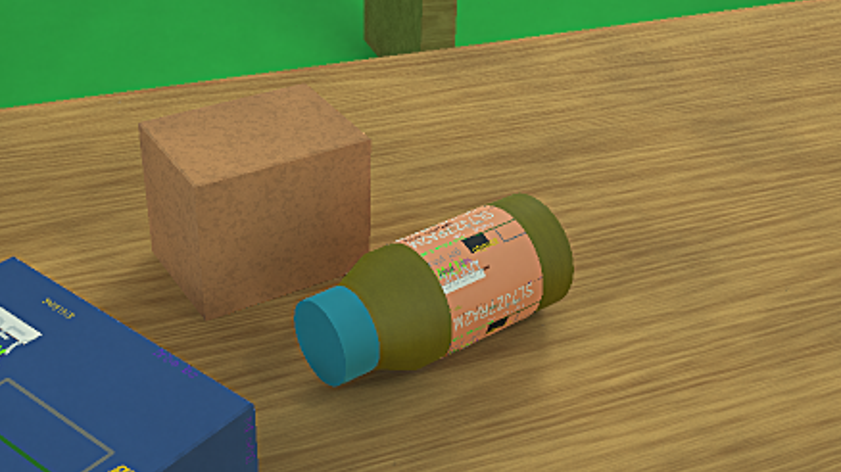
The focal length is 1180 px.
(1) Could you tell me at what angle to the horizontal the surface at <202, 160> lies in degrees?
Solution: 0 deg.
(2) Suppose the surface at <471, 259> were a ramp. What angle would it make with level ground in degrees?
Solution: 32 deg.
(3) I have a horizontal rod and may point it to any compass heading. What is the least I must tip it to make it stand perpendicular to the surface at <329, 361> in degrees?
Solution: 0 deg.
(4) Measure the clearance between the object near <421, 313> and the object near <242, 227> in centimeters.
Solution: 3 centimeters.
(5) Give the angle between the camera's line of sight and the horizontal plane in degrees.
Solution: 34 deg.
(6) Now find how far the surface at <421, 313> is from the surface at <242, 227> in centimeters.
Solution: 7 centimeters.
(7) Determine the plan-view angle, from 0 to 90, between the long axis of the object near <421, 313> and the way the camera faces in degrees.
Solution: 51 deg.
